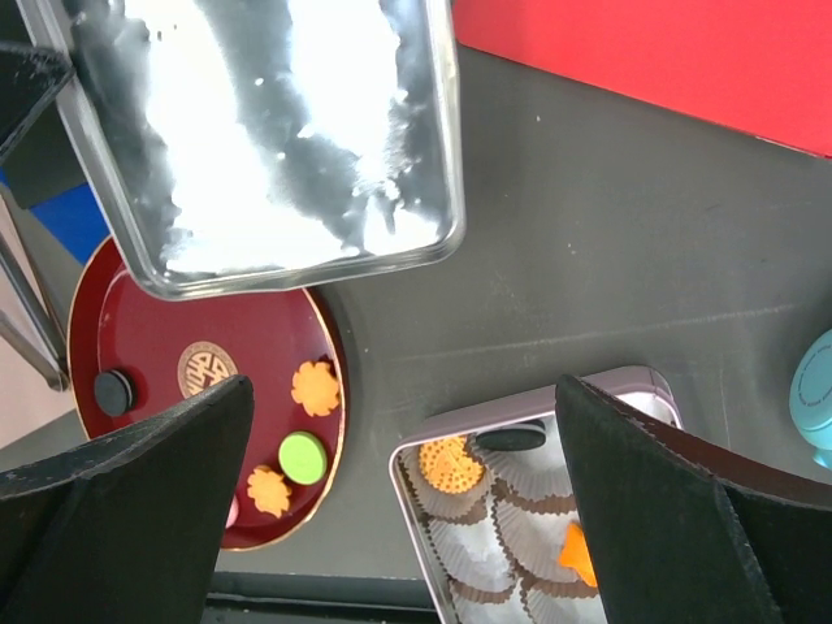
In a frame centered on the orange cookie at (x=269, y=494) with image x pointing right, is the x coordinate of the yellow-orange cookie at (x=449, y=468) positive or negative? positive
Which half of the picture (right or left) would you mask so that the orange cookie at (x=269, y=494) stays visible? right
